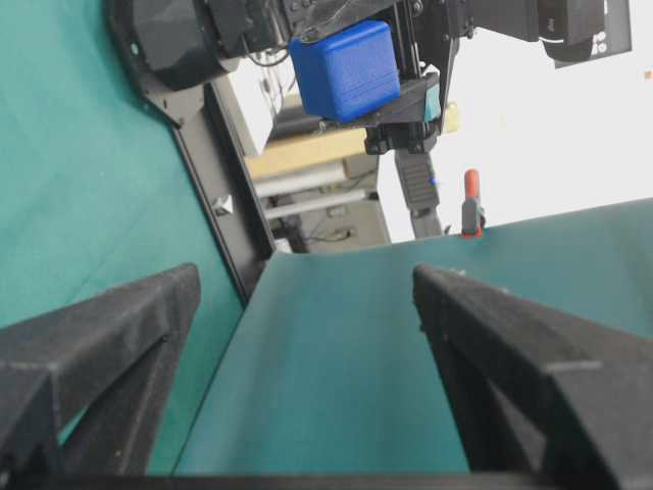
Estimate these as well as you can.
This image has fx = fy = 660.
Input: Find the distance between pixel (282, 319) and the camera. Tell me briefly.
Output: From the lens, pixel (282, 319) is about 32.3 in away.
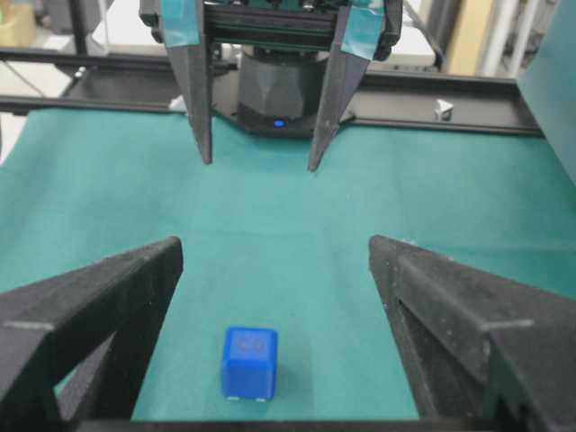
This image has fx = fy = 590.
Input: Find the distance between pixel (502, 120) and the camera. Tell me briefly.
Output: From the lens, pixel (502, 120) is about 31.9 in away.
